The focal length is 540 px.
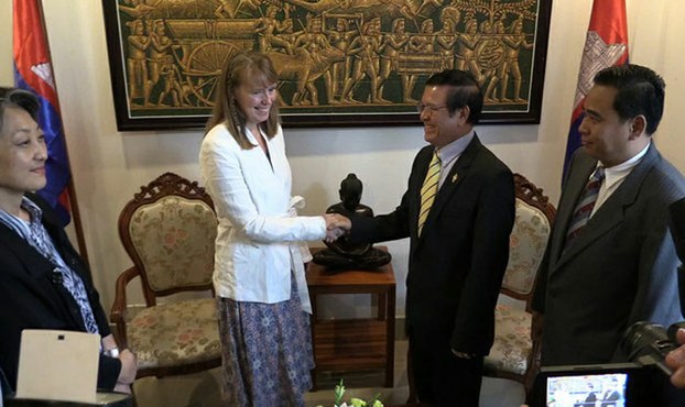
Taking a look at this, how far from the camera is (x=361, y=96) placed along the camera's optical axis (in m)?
2.65

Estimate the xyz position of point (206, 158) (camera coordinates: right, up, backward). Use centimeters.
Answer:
(-45, 15, -177)

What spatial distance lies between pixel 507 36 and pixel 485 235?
1360 millimetres

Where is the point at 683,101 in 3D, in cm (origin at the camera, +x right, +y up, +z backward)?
(143, 43, -226)

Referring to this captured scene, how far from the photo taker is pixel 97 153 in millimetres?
2705

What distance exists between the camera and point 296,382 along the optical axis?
6.84ft

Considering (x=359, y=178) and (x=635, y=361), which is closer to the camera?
(x=635, y=361)

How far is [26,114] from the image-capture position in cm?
130

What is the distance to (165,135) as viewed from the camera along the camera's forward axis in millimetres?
2701

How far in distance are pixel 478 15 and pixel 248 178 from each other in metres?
1.49

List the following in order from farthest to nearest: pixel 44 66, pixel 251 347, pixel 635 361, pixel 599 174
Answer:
pixel 44 66
pixel 251 347
pixel 599 174
pixel 635 361

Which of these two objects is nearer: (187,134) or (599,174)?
(599,174)

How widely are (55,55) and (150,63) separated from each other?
0.46 metres

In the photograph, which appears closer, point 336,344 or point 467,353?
point 467,353

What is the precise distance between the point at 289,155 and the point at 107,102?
3.03 ft

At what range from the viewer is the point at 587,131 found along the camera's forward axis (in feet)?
4.74

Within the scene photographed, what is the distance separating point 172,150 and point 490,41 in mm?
1672

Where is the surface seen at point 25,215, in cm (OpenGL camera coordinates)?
(-82, -3, -138)

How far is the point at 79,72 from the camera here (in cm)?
259

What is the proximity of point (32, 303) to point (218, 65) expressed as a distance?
1616 millimetres

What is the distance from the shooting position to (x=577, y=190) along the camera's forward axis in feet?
5.26

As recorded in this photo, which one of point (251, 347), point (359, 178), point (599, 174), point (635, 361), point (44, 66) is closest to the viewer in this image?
point (635, 361)

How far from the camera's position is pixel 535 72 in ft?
8.73
